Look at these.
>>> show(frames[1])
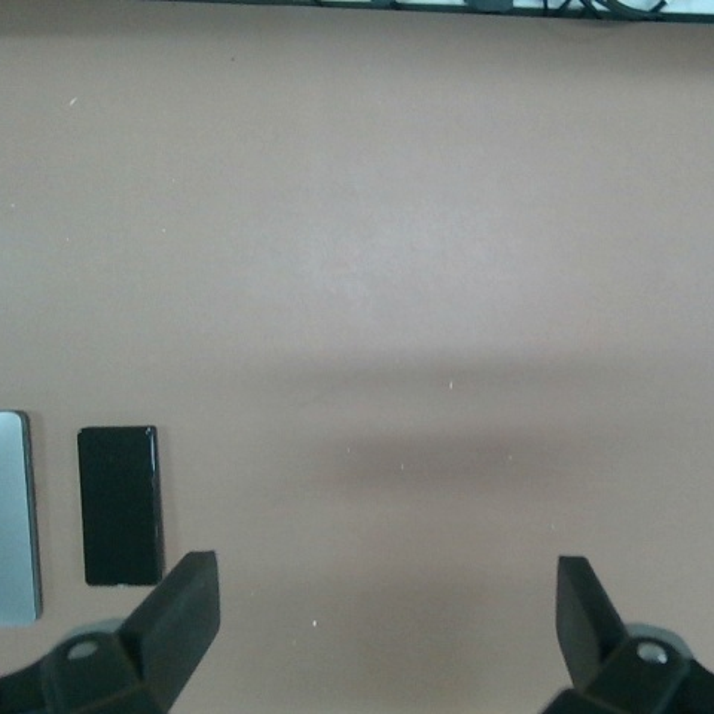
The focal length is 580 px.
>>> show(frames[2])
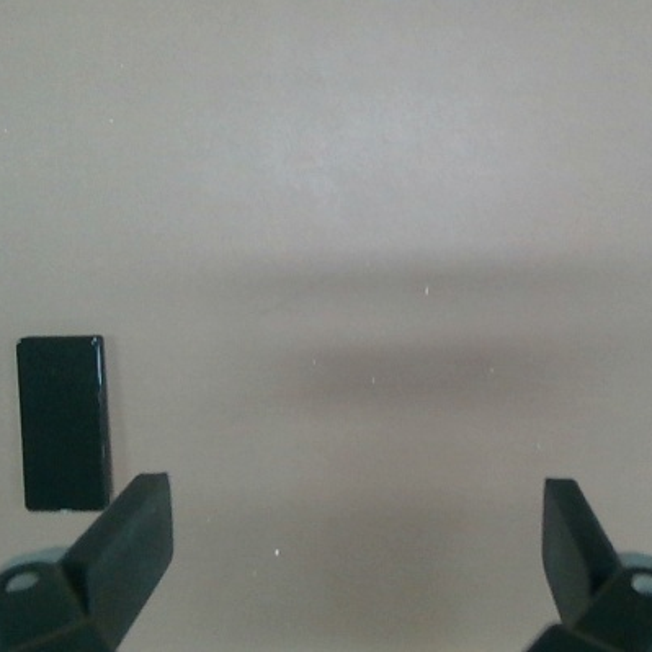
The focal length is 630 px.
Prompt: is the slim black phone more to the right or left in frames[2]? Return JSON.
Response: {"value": "left"}

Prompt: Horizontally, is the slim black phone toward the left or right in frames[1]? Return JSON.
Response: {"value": "left"}

